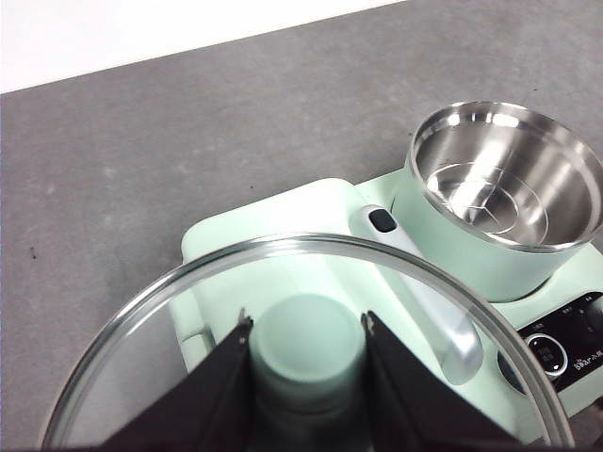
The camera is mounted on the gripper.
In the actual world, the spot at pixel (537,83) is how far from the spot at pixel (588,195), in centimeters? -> approximately 36.2 cm
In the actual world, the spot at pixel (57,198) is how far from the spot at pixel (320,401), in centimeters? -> approximately 47.2 cm
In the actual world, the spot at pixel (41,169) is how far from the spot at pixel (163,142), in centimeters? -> approximately 13.8 cm
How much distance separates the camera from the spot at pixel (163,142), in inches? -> approximately 20.9 in
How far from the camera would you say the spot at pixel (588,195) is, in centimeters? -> approximately 35.2 cm
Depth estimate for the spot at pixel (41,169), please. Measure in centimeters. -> approximately 49.5 cm
